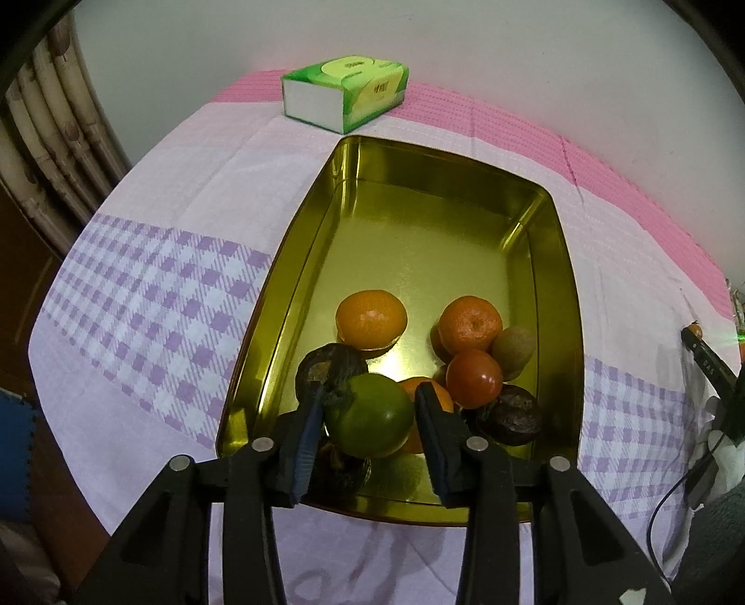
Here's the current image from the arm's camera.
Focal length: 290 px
What width must the gripper clear to close on the red tomato at (x=475, y=378)?
Answer: 0.029 meters
What's the camera depth reading for the red tomato at (x=475, y=378)?
Answer: 0.132 meters
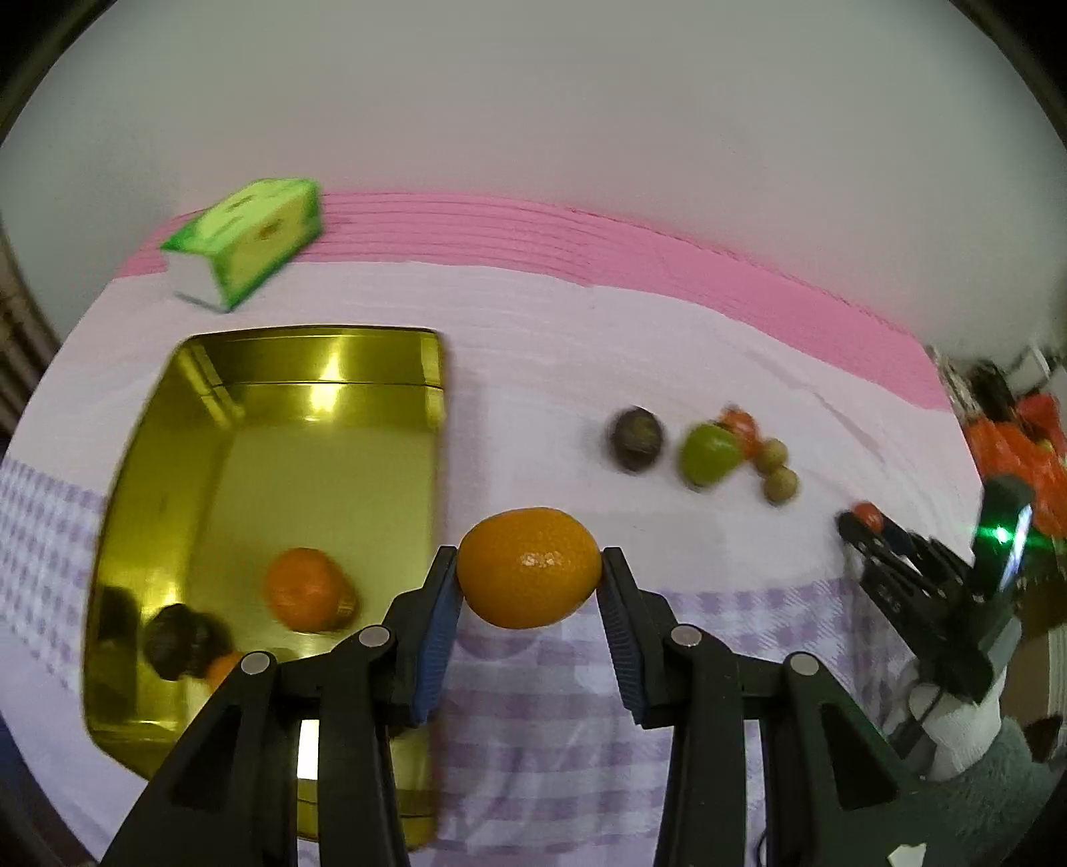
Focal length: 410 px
What width must the gripper clear to close on the orange citrus fruit?
Answer: 0.039 meters
What's the camera depth reading for the orange citrus fruit?
Answer: 0.100 meters
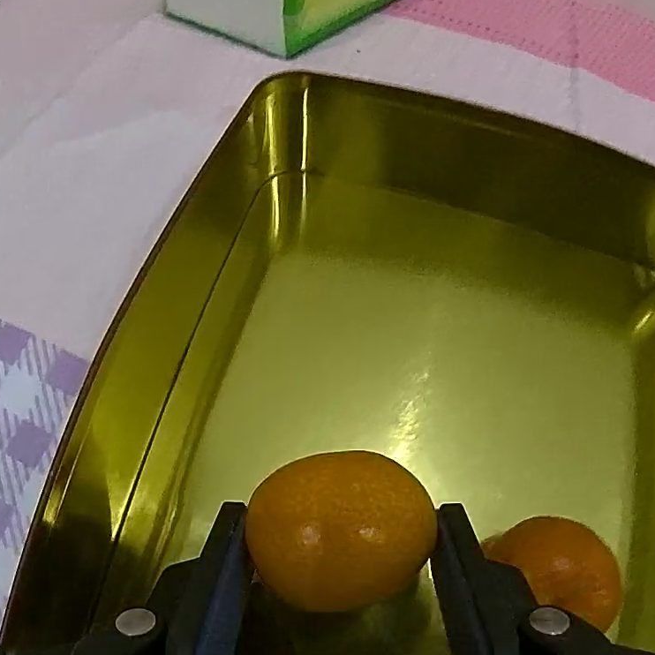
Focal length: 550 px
What width must the gripper clear to close on the mandarin?
Answer: 0.039 meters
What's the camera depth reading for the mandarin?
Answer: 0.102 meters
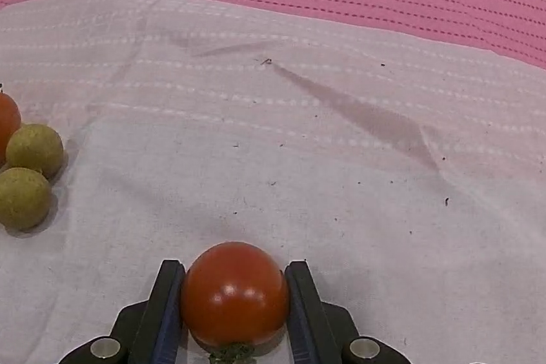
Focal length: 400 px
What's the camera depth reading for the red tomato?
Answer: 0.098 meters
